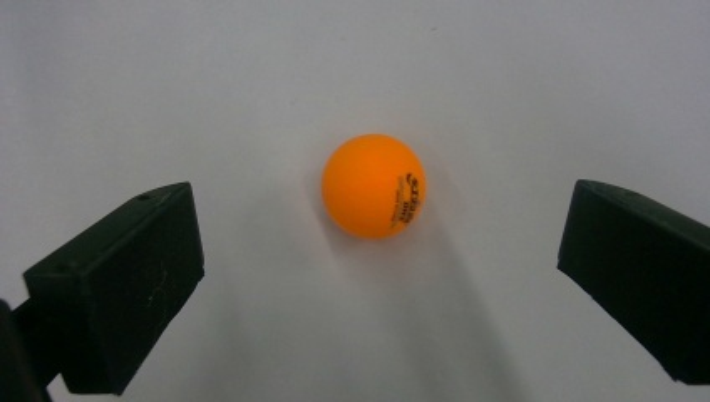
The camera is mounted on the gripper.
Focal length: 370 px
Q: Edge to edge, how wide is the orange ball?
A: 0.037 m.
